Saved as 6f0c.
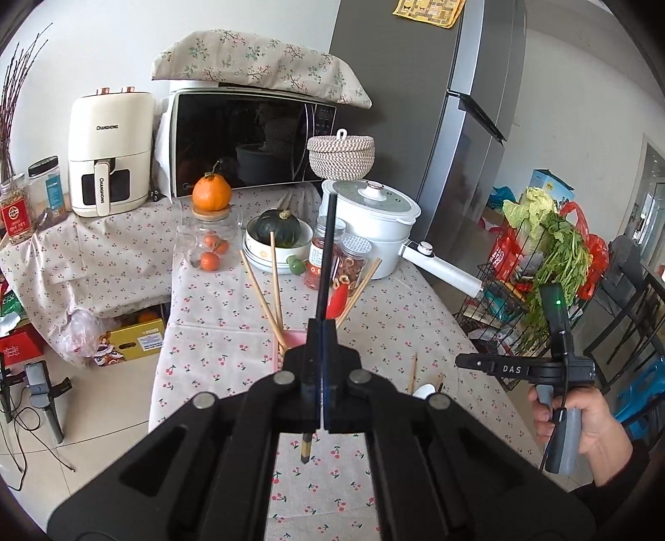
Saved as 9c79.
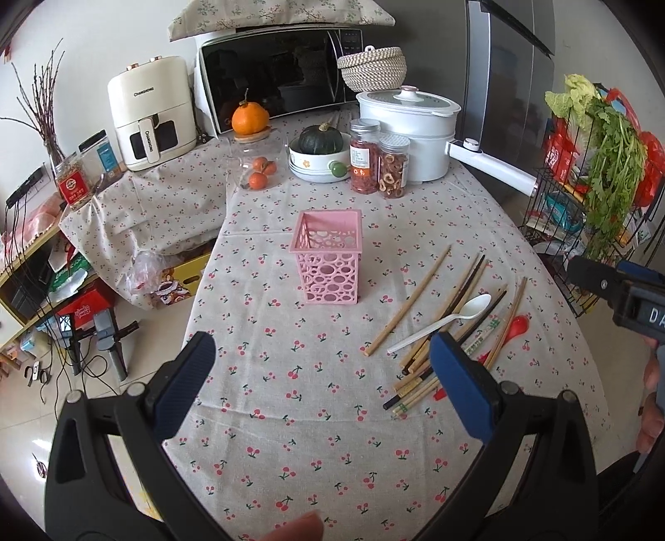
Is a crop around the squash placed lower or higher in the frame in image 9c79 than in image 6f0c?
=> Higher
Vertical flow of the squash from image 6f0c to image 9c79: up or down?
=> Up
